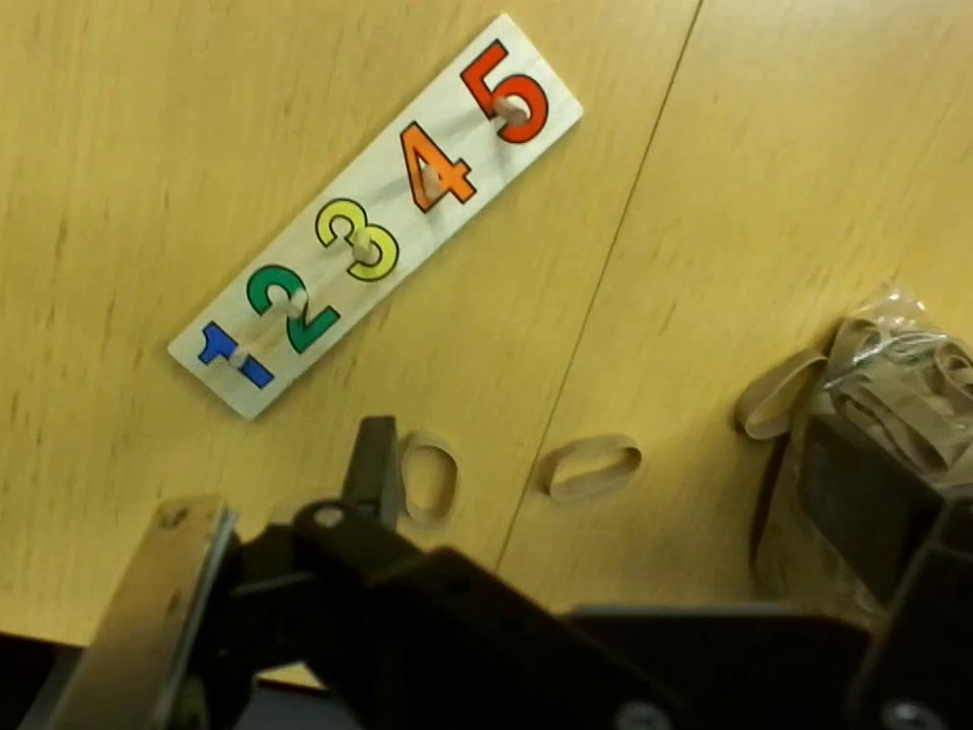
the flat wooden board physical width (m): 0.05
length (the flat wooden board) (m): 0.21
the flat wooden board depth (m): 0.33
